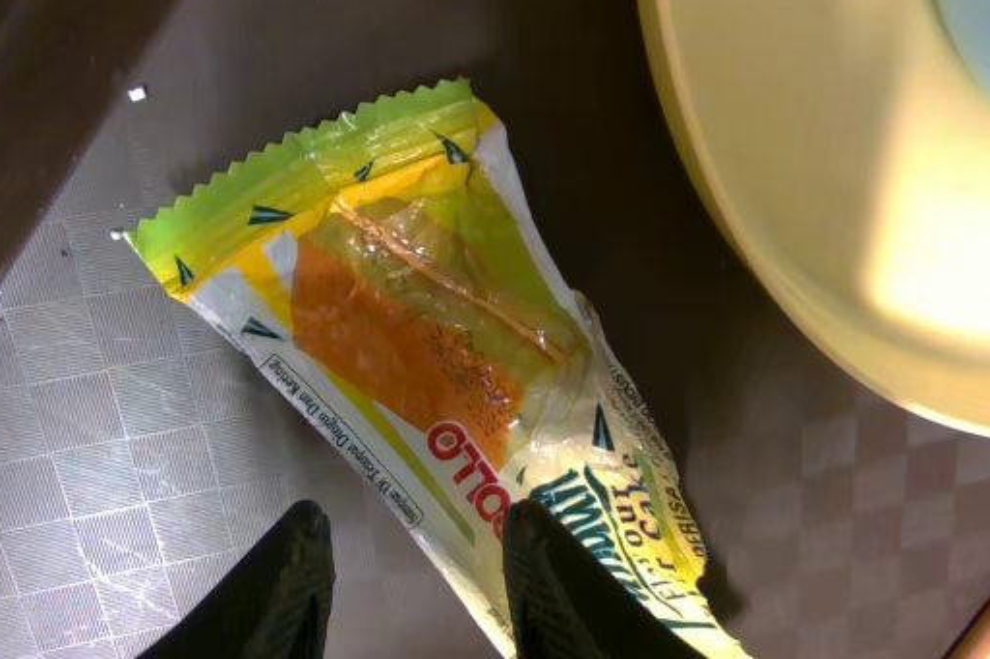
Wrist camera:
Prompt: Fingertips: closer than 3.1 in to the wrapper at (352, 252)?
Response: Yes.

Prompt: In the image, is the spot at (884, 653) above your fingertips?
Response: No.

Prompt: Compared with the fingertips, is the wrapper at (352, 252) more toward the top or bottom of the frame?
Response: Top.

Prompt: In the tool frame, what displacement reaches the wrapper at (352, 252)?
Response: Left by 0.3 in / up by 1.5 in / forward by 0.8 in.

